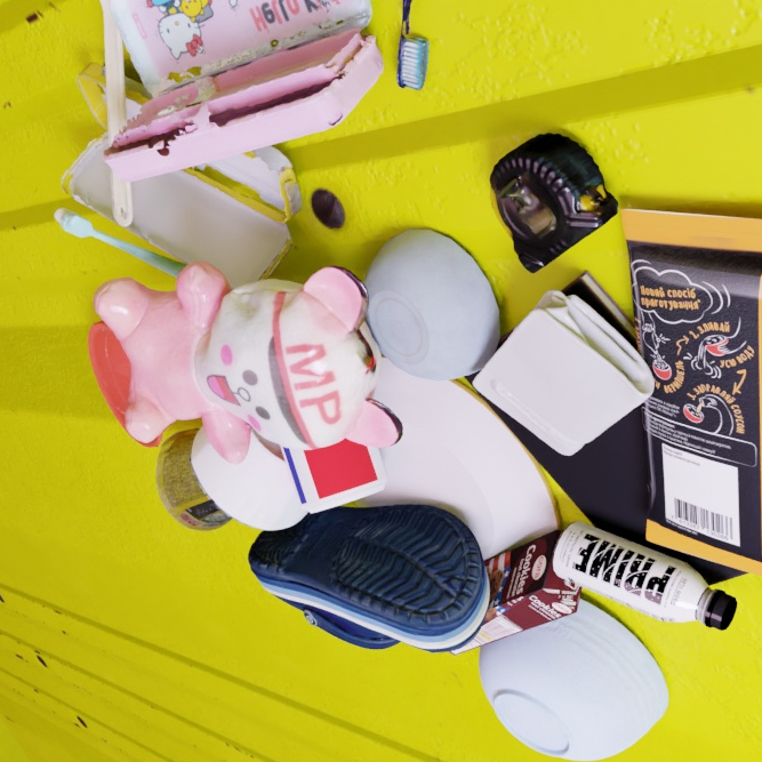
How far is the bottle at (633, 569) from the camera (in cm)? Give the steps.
Edges: (555, 546), (734, 616)
Real size across the line of sight ~ 12.5 cm
Size in pixels = sqrt((734 - 555)**2 + (616 - 546)**2) = 192 px
Focal length ~ 1050 px
Distance from the camera = focal length * real size / size in pixels = 1050 * 12.5 / 192 = 68.4 cm
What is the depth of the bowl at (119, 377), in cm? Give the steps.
Edges: (94, 323), (145, 446)
Real size across the line of sight ~ 12.7 cm
Size in pixels = sqrt((145 - 94)**2 + (446 - 323)**2) = 133 px
Distance from the camera = focal length * real size / size in pixels = 1050 * 12.7 / 133 = 100.3 cm
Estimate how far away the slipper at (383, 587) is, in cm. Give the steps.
Edges: (254, 575), (488, 575)
Real size across the line of sight ~ 18.7 cm
Size in pixels = 488 - 254 = 234 px
Distance from the camera = focal length * real size / size in pixels = 1050 * 18.7 / 234 = 83.9 cm
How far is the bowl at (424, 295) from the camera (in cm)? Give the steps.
Edges: (430, 229), (431, 380)
Real size across the line of sight ~ 10.0 cm
Size in pixels = sqrt((431 - 430)**2 + (380 - 229)**2) = 151 px
Distance from the camera = focal length * real size / size in pixels = 1050 * 10.0 / 151 = 69.5 cm
